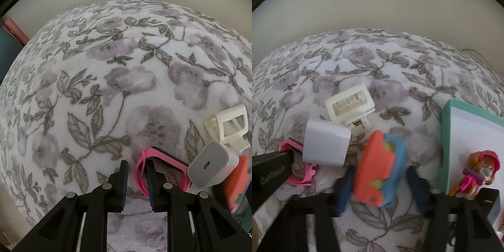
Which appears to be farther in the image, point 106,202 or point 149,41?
point 149,41

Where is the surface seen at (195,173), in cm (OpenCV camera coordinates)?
(6.0, 4.1, 8.4)

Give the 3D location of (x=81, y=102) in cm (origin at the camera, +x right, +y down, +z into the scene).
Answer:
(-6.0, -3.2, 15.2)

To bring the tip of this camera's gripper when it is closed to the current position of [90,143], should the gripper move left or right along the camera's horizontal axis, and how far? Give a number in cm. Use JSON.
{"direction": "left", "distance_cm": 5.3}

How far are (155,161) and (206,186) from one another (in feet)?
0.198

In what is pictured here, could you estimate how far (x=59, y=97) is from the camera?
163mm

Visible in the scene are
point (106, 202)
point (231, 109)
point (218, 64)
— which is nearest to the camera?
point (106, 202)

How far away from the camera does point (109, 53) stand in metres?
0.155

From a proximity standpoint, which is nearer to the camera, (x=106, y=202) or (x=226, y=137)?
(x=106, y=202)

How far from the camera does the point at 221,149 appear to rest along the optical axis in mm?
68

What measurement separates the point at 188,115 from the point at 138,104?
6.0 cm

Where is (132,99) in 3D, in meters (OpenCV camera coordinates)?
(0.007, -0.031, 0.138)

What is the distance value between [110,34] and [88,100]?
0.472 ft

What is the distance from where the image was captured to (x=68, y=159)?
139mm

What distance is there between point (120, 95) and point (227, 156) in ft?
0.423

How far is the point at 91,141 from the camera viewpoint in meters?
0.137

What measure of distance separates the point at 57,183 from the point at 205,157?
182 mm

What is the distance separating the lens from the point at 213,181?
0.071 metres

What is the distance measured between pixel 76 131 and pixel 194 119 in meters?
0.145

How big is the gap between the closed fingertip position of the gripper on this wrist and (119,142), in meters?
0.030

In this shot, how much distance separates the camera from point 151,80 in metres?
0.139

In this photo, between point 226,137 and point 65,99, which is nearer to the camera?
point 226,137

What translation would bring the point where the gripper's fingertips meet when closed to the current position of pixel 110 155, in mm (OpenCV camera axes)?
(-27, -10, 2)

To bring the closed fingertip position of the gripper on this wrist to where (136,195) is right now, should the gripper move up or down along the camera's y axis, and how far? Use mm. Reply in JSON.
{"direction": "down", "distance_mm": 34}

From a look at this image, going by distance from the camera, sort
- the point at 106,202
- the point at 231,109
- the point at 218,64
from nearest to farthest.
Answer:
the point at 106,202 → the point at 231,109 → the point at 218,64

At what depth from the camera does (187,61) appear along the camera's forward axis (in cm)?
13.6

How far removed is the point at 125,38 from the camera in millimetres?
147
